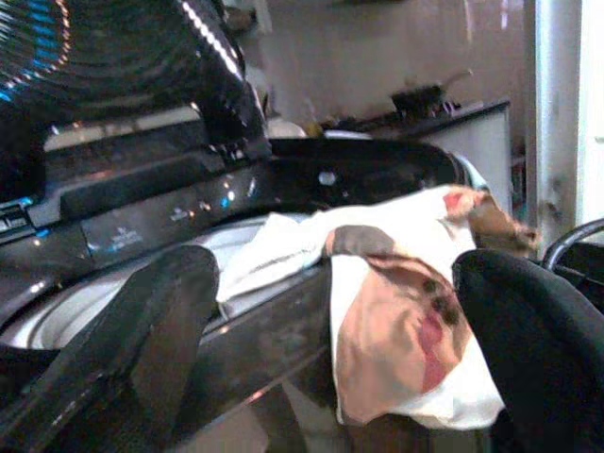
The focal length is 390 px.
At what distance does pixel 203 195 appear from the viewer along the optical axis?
2.132 ft

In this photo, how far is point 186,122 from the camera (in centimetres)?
58.2

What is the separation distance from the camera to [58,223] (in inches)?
20.52

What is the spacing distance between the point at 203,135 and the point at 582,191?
0.52 meters

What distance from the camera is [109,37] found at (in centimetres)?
47.6

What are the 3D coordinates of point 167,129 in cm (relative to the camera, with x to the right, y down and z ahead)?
(-20.5, -14.3, 57.3)

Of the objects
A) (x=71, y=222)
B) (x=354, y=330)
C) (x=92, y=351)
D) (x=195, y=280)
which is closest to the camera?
(x=92, y=351)

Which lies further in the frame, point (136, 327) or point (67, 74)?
point (67, 74)

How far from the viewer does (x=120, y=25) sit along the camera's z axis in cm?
48.3

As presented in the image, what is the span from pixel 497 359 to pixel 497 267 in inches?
0.80

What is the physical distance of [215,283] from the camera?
10.3 cm

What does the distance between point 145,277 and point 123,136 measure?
20.60 inches

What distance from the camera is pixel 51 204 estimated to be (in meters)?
0.50

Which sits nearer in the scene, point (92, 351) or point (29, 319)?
point (92, 351)

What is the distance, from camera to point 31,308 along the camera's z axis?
470 mm

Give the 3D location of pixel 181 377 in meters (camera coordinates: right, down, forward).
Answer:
(-0.026, 0.032, 0.080)

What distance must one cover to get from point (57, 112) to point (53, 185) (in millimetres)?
94

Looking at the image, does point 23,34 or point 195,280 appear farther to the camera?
point 23,34

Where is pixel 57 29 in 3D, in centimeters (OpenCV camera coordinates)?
(-28.7, -22.7, 44.5)

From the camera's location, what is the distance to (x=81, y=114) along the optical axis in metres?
0.48

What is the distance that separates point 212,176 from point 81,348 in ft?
1.98

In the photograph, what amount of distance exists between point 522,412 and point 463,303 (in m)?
0.03

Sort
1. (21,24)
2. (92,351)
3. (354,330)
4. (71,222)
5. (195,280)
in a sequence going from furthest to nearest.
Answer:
(71,222) → (21,24) → (354,330) → (195,280) → (92,351)
